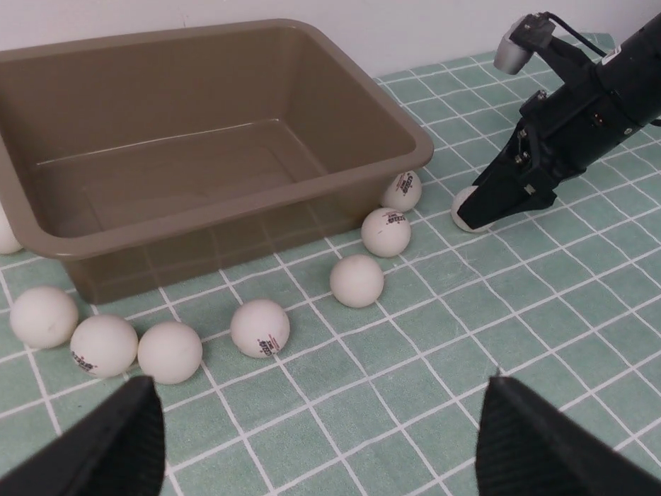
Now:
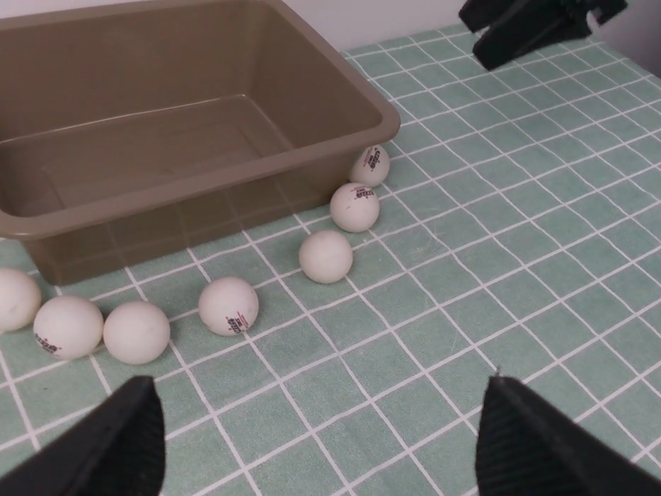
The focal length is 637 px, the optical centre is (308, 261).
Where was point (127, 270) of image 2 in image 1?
[161, 290]
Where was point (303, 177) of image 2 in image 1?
[335, 202]
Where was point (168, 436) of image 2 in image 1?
[199, 456]
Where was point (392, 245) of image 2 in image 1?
[423, 271]
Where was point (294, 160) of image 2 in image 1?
[327, 185]
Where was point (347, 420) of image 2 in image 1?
[376, 446]
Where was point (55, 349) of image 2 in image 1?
[91, 367]
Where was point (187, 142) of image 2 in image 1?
[222, 165]
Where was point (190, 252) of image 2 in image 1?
[222, 273]
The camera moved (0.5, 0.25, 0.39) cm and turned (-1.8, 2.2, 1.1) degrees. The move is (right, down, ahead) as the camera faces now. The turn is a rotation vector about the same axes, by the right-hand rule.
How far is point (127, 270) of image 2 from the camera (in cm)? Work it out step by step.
Match in image 1: (161, 290)
Lens distortion: small
Corrected for the turn = (161, 290) rotated by (1.8, -2.2, -1.1) degrees = (136, 273)
Disparity in x = 136 - 127 = 9 px, too small to triangulate
Depth by eye ~ 46.6 cm
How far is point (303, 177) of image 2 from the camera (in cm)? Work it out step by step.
Match in image 1: (335, 202)
Lens distortion: small
Corrected for the turn = (335, 202) rotated by (1.8, -2.2, -1.1) degrees = (309, 182)
Disparity in x = 309 - 303 = 6 px, too small to triangulate
Depth by eye ~ 48.2 cm
